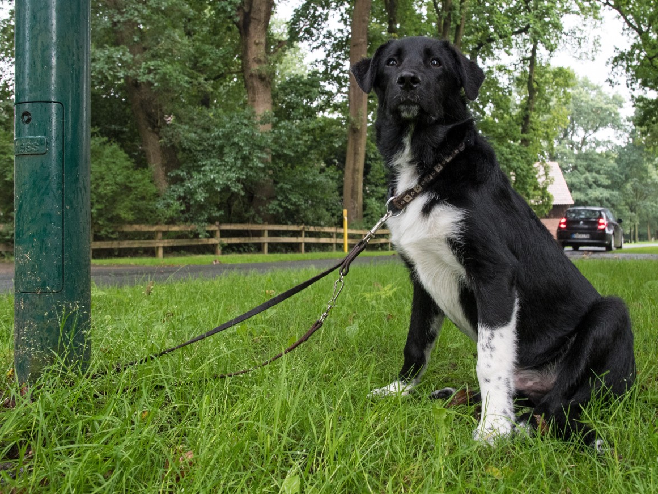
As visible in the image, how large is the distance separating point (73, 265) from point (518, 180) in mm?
28240

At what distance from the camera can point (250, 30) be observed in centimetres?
1904

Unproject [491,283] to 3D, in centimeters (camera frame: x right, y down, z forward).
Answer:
(72, 16, 234)

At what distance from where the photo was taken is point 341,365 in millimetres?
2990

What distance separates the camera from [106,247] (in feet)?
50.5

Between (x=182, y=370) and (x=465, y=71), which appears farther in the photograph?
(x=465, y=71)

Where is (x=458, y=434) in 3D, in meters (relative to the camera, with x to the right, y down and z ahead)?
(0.52, 0.75, 2.10)

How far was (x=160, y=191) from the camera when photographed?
17.6m

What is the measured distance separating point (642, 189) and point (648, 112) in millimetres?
63583

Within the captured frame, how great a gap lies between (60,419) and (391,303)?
3424mm

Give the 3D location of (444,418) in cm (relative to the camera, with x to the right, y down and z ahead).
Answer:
(46, 68, 210)

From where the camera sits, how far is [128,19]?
15.6 m

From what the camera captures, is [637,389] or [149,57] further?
[149,57]

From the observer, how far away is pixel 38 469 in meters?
1.58

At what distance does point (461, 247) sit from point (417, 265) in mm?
330

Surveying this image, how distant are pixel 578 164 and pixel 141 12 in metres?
65.6

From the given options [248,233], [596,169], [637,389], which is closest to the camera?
[637,389]

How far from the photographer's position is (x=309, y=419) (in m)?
1.97

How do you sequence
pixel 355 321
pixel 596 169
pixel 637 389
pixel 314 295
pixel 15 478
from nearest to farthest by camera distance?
pixel 15 478, pixel 637 389, pixel 355 321, pixel 314 295, pixel 596 169

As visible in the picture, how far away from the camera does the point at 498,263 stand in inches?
92.7

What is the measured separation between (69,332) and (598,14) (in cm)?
3065

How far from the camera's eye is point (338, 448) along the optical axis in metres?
1.80

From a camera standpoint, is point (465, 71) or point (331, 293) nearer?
point (465, 71)
